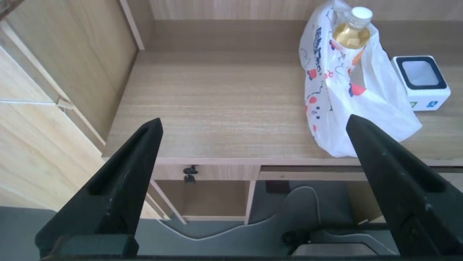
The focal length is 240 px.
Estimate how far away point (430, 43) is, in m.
0.589
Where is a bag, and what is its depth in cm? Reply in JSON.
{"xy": [362, 91], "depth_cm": 31.8}
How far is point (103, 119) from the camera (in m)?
0.448
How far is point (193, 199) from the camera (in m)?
0.891
